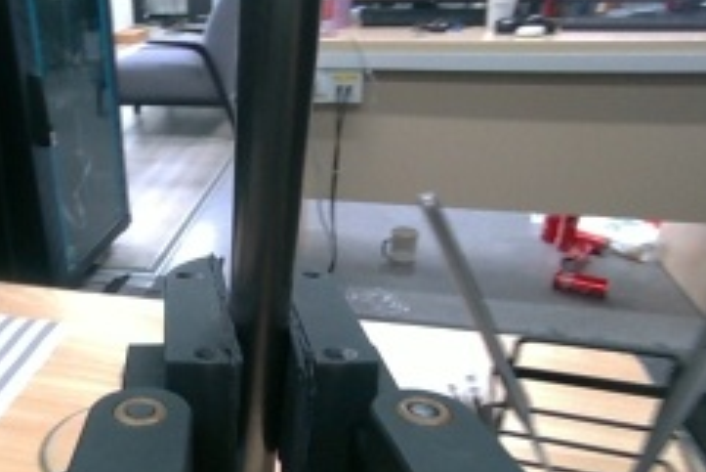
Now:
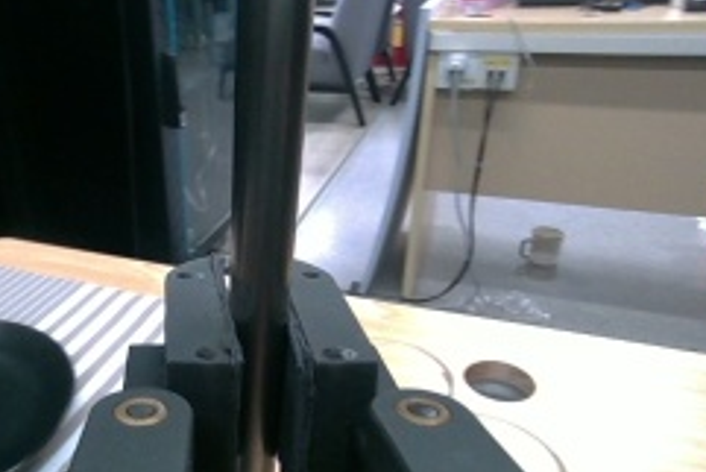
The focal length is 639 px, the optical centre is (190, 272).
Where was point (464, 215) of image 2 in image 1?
[326, 219]
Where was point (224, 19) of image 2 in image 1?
[94, 37]
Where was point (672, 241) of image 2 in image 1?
[508, 235]
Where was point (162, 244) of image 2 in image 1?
[38, 264]
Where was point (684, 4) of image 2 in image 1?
[495, 26]
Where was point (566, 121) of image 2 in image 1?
[408, 130]
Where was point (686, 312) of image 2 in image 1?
[522, 297]
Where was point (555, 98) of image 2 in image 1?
[396, 109]
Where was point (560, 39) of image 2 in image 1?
[396, 57]
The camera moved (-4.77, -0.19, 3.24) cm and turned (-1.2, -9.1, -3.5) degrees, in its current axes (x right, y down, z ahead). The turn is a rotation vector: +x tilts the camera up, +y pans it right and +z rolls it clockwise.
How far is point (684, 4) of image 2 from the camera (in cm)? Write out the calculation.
Same point in image 1: (495, 26)
Lens distortion: small
Corrected for the turn = (495, 26) rotated by (1.2, 9.1, 3.5) degrees = (652, 10)
Disparity in x = 652 - 684 = -32 px
Pixels from centre = 652 - 190 = 462 px
Depth = (focal length * move right - pixels from centre * move ahead) / disparity = (639 * (-4.77) - 462 * 3.24) / (-32) = (-3048.03 - 1496.88) / (-32) = -4544.91 / (-32) = 142.0 cm
